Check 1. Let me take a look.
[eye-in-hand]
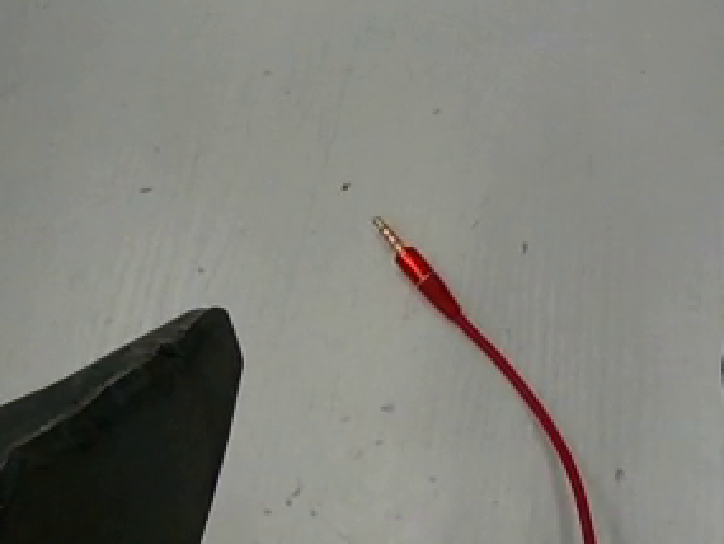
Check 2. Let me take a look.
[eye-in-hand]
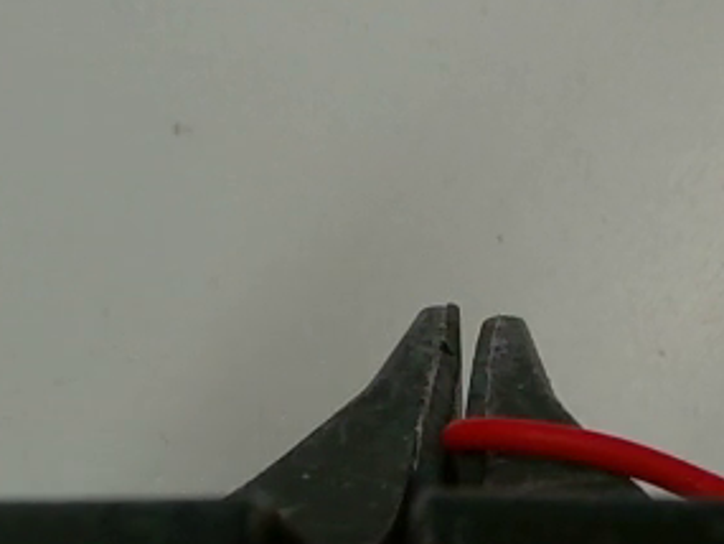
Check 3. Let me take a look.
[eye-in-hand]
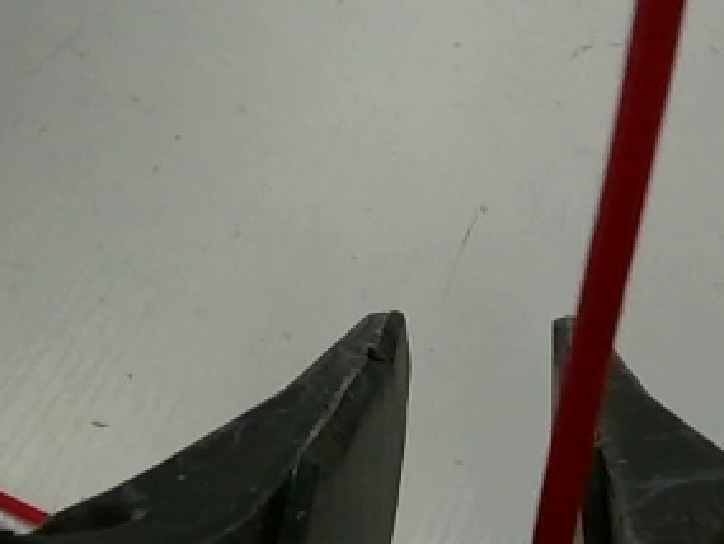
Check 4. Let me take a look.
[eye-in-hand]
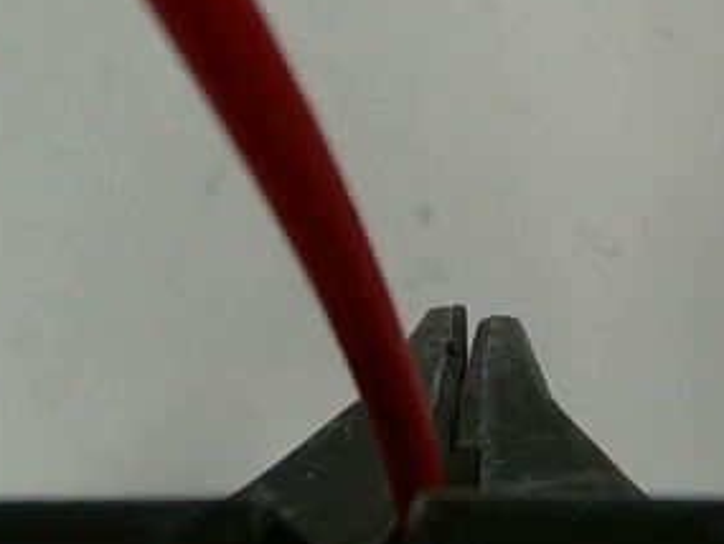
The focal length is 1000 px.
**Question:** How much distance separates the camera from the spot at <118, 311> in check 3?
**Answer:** 270 millimetres

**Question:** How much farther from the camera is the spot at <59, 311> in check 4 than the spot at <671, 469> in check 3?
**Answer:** 130 millimetres

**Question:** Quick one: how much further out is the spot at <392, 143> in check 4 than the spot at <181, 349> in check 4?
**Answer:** 42 millimetres

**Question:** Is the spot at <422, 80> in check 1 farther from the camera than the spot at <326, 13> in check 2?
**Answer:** no

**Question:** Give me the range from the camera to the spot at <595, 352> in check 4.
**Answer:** 255 millimetres

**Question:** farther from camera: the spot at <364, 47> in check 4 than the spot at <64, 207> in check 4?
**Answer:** yes

